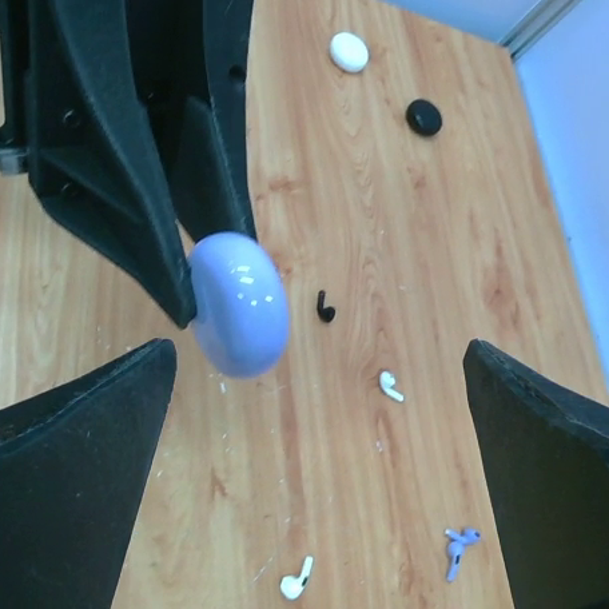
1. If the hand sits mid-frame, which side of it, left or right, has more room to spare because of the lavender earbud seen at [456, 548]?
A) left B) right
A
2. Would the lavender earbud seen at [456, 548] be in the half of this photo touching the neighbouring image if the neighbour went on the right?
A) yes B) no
A
